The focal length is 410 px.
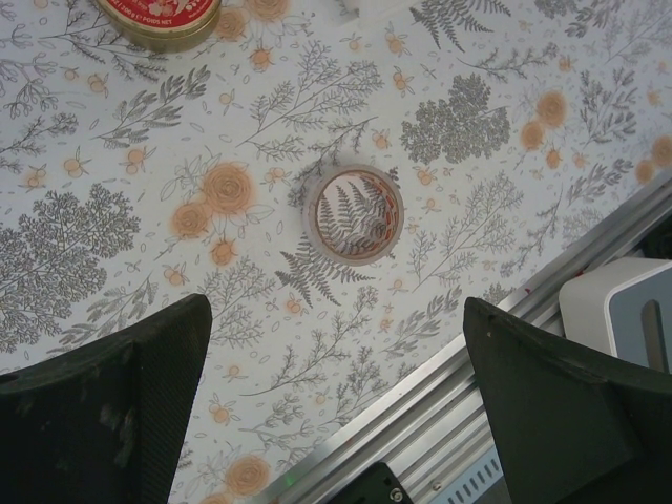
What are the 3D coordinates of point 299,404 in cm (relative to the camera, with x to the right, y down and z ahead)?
(-3.1, 14.6, 39.5)

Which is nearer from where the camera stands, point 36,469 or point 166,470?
point 36,469

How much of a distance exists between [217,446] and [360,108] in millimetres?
343

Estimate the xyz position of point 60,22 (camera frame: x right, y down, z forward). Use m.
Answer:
(-0.212, -0.180, 0.318)

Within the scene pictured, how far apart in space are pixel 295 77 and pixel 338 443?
355mm

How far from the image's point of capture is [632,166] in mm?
498

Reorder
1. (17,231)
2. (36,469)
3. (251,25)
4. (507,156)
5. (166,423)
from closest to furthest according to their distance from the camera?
(36,469) < (166,423) < (17,231) < (251,25) < (507,156)

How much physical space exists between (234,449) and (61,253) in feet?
0.751

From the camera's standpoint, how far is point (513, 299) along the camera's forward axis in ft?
1.508

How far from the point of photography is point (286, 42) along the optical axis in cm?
36.9

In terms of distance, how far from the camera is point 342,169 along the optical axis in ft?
1.204

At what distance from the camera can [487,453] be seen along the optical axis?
1.520 feet

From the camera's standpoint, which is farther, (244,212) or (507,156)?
(507,156)

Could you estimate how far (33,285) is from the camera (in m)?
0.325

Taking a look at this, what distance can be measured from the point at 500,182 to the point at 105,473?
1.461 ft

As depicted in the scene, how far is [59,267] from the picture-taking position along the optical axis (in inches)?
12.96

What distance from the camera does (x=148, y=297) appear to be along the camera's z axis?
0.350 m
